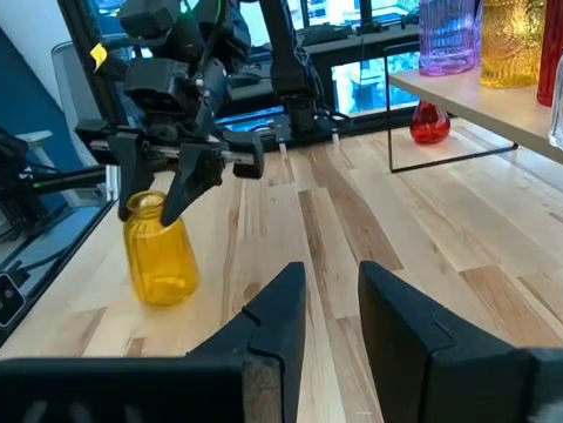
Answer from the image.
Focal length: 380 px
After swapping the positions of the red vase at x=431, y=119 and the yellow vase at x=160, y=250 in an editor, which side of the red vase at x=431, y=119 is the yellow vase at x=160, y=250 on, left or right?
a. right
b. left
a
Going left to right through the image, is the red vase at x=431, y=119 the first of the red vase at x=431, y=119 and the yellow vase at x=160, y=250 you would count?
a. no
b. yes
a
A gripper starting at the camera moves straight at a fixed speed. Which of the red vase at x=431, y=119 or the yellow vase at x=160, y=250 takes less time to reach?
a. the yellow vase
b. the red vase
a
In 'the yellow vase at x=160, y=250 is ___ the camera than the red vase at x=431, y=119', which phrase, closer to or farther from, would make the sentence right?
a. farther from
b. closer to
b
